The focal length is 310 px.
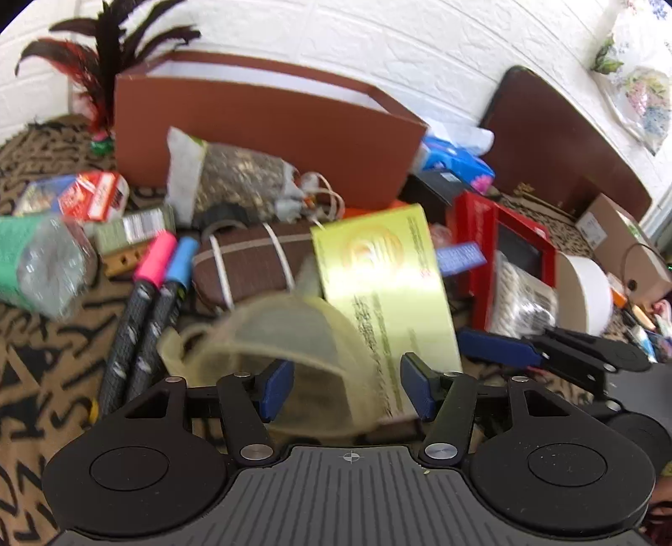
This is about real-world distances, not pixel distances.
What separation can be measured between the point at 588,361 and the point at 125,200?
0.35 metres

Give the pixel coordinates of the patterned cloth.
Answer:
(42, 378)

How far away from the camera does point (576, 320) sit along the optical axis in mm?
248

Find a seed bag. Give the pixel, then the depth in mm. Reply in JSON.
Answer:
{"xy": [235, 181], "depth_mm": 209}

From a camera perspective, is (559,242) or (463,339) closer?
(463,339)

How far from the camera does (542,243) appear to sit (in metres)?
0.28

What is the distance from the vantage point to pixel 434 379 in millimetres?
102

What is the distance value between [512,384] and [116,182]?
0.977 ft

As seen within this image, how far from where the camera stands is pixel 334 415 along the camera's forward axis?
14.3 cm

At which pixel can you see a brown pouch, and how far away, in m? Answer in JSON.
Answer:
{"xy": [252, 261], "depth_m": 0.188}

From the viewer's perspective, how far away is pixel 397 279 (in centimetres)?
17.1

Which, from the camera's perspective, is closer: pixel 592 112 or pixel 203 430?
pixel 203 430

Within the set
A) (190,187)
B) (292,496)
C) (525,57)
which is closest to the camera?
(292,496)

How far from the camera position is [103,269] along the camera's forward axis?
0.17 m

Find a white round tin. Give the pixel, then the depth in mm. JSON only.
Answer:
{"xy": [584, 290], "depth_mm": 236}

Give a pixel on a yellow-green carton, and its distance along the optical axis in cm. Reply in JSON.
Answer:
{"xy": [387, 286], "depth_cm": 17.1}

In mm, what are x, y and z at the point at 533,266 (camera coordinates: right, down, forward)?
(185, -19, 276)

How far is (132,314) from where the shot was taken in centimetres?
14.7

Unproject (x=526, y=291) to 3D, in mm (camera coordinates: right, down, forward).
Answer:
(149, 5, 234)

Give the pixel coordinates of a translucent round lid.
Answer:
(294, 357)

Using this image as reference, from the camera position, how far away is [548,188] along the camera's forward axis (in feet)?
1.87

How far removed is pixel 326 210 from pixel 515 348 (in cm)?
19.2

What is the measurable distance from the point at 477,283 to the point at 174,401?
0.778 feet
